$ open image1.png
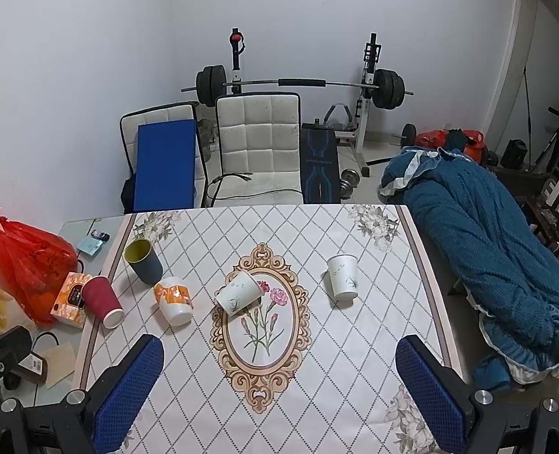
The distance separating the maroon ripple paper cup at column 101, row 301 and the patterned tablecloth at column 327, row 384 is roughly 52.9cm.
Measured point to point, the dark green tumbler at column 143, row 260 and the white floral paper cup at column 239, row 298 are 23.3cm apart.
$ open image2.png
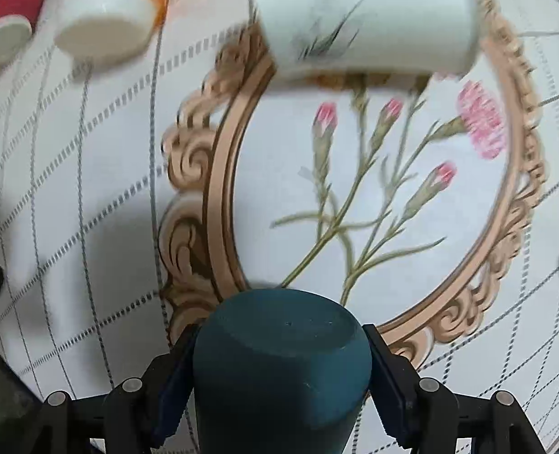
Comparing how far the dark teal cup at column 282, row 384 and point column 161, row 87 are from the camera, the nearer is the dark teal cup at column 282, row 384.
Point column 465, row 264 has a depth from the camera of 12.3cm.
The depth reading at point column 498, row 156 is 11.8cm.
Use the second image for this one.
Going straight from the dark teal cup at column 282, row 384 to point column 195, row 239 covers 8.5cm.
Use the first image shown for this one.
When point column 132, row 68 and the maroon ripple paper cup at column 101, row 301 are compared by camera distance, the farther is point column 132, row 68.
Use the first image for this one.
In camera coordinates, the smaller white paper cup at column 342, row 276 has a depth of 59.4cm.
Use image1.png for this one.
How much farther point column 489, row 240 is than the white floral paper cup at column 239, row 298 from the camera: 60.8cm.
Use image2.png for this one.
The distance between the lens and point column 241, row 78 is 12.6cm.
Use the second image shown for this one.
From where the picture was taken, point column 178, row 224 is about 13.2cm away.
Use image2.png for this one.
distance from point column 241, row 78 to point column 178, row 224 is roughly 8.0cm
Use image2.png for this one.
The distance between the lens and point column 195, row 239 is 13.2cm.
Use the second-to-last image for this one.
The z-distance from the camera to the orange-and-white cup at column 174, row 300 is 54.4cm.
